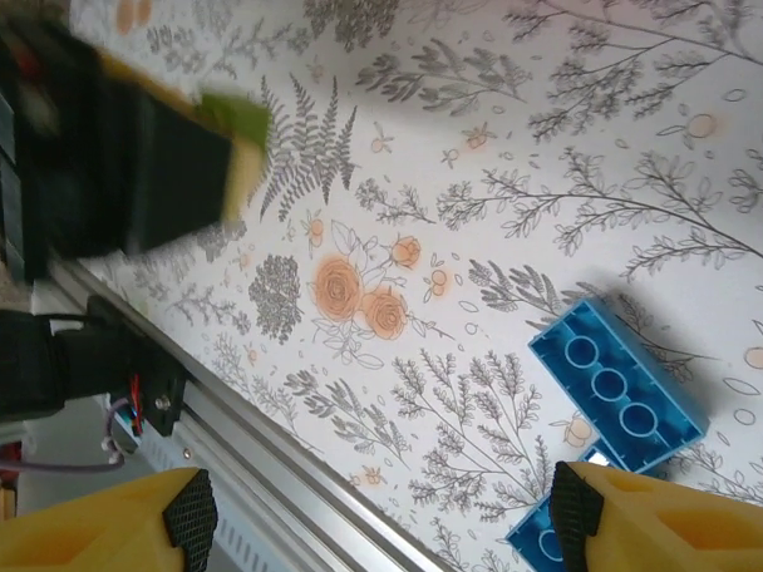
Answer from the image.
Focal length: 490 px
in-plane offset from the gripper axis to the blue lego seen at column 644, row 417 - right: 10cm, then down: 5cm
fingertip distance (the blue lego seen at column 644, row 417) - 14cm
